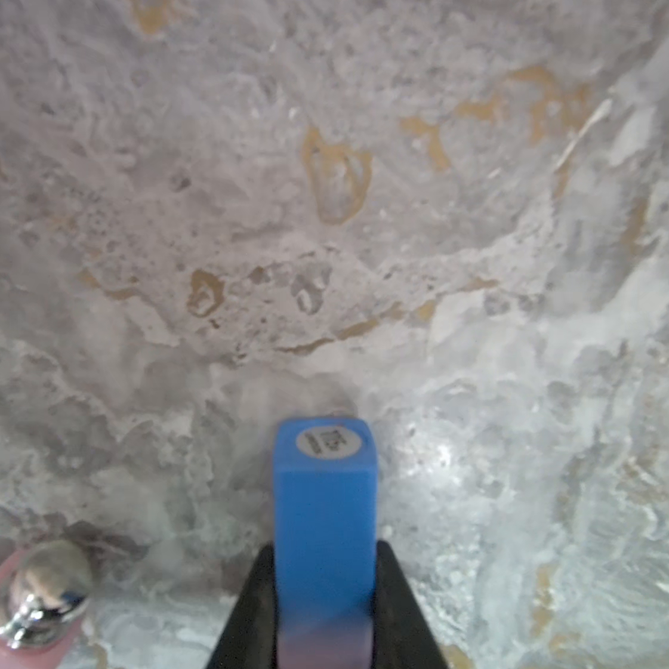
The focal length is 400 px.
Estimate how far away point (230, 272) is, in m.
0.08
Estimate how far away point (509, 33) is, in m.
0.07
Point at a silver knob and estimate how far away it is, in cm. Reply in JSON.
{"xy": [42, 595], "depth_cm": 7.8}
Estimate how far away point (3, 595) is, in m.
0.08
